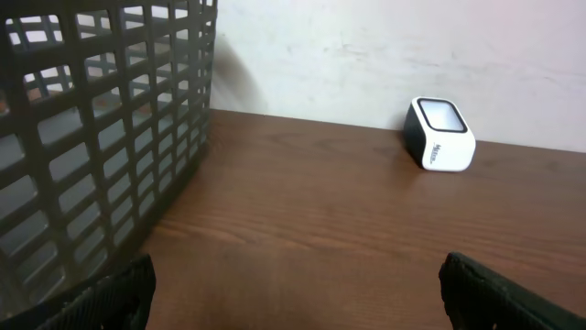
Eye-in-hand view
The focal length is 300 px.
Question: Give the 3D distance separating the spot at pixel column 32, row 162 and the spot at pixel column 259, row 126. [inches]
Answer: 16.5

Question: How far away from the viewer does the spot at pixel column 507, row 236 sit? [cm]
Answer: 38.2

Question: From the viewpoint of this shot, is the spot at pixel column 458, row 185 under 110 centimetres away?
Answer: yes

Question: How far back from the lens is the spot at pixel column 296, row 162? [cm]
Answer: 45.9

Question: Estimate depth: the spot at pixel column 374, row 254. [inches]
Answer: 12.8

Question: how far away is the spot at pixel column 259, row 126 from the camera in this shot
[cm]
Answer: 55.1

